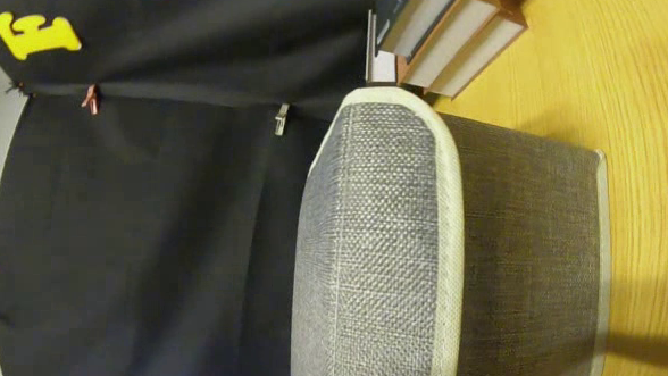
1. What depth would a depth sensor at the camera report for the spot at (339, 24)? Roughly is fine.
820mm.
2. Estimate depth: the spot at (456, 95). Roughly is fine.
428mm.
3. What's the z-distance of the spot at (144, 256) from the camera? Roughly is fine.
1092mm.
4. Which one is deeper in the image, the spot at (520, 247) or the spot at (160, 333)?
The spot at (160, 333).
5. Roughly how far is the spot at (144, 256) from the spot at (399, 2) in the actual scene? Roughly is fine.
1120mm.
